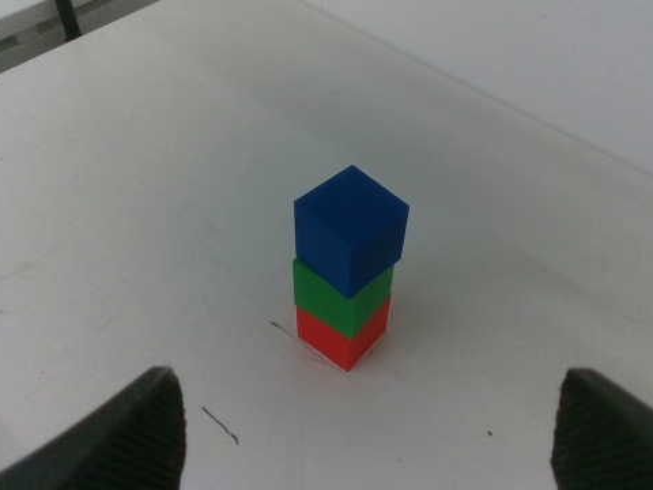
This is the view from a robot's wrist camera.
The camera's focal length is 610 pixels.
The estimated depth of pixel <480, 429> from the camera is 0.43 meters.
distance from pixel <272, 234> to pixel <99, 248> is roughly 0.15 meters
Looking through the camera, pixel <117, 59> is about 0.71 meters away.
